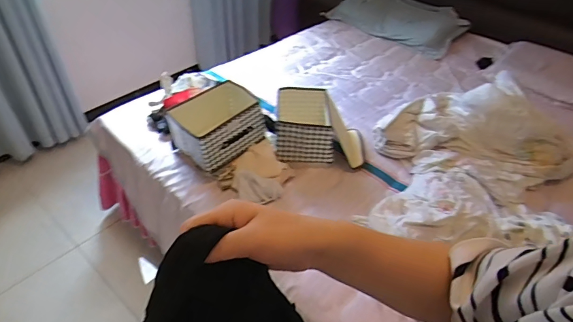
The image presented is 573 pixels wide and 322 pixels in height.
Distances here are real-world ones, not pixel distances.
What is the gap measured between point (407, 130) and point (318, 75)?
0.63 metres

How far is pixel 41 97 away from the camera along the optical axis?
189.7 cm

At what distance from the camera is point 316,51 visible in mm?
2050

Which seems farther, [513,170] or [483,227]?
[513,170]

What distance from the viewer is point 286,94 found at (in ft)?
4.67

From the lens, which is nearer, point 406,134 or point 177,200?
point 177,200

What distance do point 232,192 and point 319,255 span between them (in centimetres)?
92.3

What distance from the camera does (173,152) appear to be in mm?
1332

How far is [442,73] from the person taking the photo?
2001 mm

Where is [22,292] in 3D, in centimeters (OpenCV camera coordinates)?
(-105.9, 52.9, 153.4)

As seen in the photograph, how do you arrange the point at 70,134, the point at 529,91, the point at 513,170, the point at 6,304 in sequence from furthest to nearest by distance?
the point at 70,134, the point at 529,91, the point at 6,304, the point at 513,170

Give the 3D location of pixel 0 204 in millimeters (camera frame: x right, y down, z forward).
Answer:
(-1437, 217, 1918)

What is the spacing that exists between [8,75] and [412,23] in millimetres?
2120

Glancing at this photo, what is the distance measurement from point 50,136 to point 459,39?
7.818 feet

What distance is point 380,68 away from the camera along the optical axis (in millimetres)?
1959

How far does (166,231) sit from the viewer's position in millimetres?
1346

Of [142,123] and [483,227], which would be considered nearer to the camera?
[483,227]

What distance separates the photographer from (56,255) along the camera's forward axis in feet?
5.31

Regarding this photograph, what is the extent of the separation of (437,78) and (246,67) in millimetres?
980

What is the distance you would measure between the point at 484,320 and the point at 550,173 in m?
1.28

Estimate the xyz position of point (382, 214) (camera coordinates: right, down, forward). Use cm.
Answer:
(28.8, 16.0, 114.1)

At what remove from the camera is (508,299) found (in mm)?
324

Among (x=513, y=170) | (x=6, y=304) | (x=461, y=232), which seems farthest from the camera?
(x=6, y=304)
